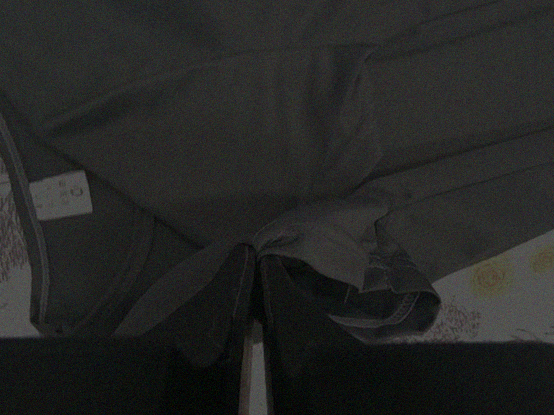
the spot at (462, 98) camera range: 300 millimetres
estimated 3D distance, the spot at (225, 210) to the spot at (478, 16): 193 millimetres
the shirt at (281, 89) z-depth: 275 millimetres
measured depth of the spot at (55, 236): 266 millimetres
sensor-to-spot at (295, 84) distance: 276 millimetres
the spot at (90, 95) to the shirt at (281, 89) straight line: 106 millimetres
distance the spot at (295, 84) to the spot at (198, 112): 59 millimetres
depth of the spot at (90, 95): 251 millimetres
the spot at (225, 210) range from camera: 284 millimetres
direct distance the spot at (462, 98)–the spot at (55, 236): 258 millimetres
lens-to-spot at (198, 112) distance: 268 millimetres
